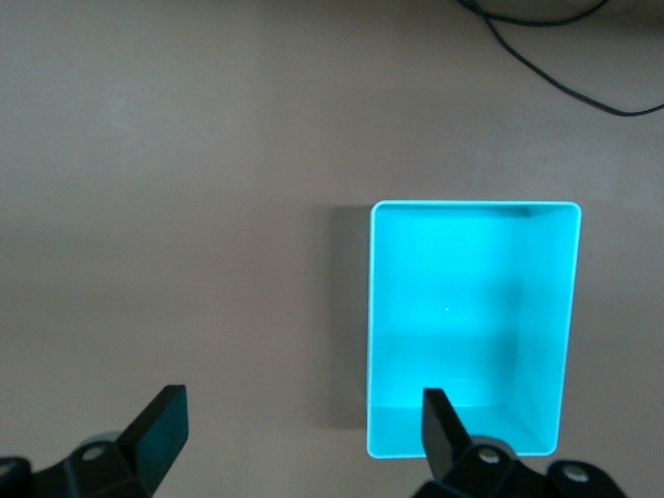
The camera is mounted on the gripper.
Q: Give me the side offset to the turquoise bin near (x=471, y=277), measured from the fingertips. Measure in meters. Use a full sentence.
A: In the left-right direction, the turquoise bin is displaced from the claw by 0.205 m right.
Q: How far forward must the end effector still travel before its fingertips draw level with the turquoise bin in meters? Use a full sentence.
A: Looking down the gripper's axis, the fingertips are behind the turquoise bin by 0.391 m.
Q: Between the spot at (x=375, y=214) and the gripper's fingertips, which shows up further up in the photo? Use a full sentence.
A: The spot at (x=375, y=214) is further up in the photo.
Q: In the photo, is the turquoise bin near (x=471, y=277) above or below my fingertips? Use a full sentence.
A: In the photo, the turquoise bin near (x=471, y=277) is above the fingertips.
